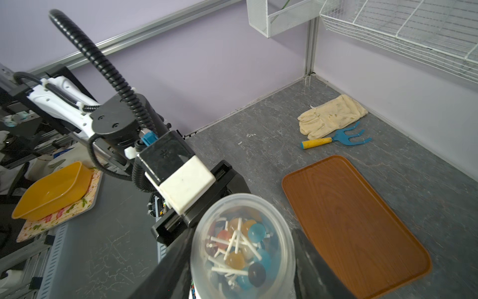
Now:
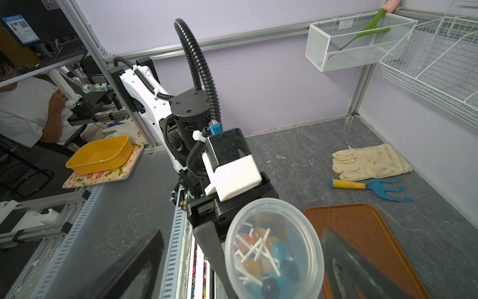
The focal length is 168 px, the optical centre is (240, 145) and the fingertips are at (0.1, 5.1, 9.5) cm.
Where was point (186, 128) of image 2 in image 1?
[118, 145]
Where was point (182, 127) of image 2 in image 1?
[114, 145]
